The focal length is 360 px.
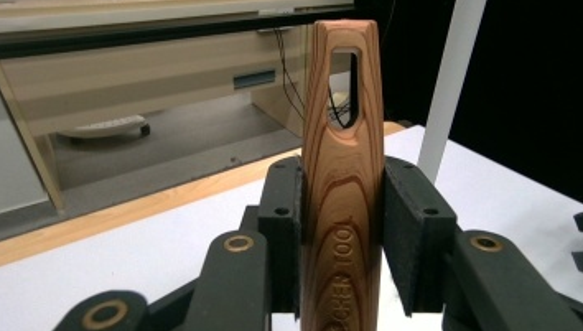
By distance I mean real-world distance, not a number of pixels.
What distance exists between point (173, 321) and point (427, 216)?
0.178 feet

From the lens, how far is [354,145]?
9.2cm

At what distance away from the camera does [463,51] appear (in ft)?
0.83

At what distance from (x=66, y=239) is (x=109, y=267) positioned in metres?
0.11

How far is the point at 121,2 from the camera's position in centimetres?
125.9

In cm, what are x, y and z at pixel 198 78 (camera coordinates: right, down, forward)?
(-39.3, -37.0, 153.0)

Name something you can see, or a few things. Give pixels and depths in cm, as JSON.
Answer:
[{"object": "wooden handle", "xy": [341, 191], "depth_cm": 9.4}]

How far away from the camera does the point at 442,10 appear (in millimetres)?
1252

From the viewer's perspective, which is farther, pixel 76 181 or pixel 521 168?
pixel 76 181

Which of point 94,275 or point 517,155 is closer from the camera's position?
point 94,275

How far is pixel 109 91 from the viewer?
54.09 inches

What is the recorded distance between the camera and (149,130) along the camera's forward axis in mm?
1992

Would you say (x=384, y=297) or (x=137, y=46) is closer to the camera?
(x=384, y=297)

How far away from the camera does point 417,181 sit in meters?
0.09

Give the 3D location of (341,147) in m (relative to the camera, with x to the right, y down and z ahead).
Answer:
(0.013, -0.005, 0.092)

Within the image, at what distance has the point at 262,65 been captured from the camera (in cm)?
165.7

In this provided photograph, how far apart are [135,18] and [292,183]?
1.38 meters

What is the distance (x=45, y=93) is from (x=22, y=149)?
0.701 ft
